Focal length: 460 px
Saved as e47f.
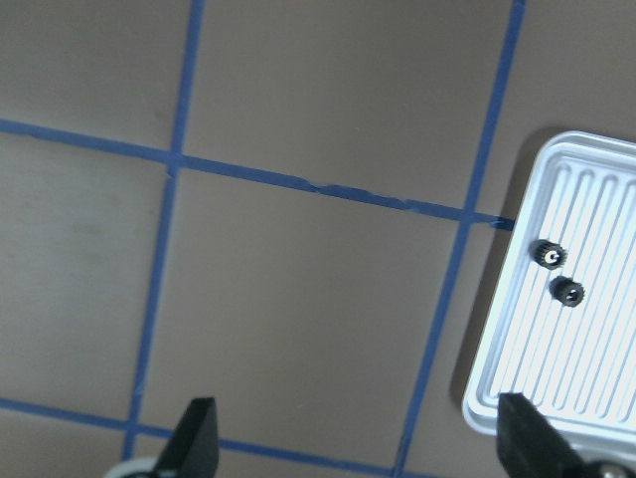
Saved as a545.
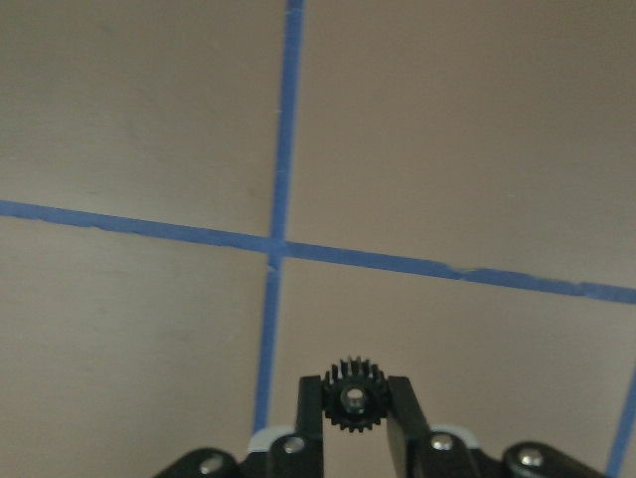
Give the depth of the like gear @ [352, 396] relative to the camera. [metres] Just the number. 0.141
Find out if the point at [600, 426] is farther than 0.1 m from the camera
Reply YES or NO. YES
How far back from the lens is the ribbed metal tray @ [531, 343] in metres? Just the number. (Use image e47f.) 0.393
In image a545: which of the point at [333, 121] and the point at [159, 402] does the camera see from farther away point at [159, 402]
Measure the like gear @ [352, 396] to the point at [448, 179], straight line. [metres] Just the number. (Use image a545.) 0.168
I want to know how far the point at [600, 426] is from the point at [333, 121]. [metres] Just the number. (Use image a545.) 0.262
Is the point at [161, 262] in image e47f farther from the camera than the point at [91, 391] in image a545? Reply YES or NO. YES
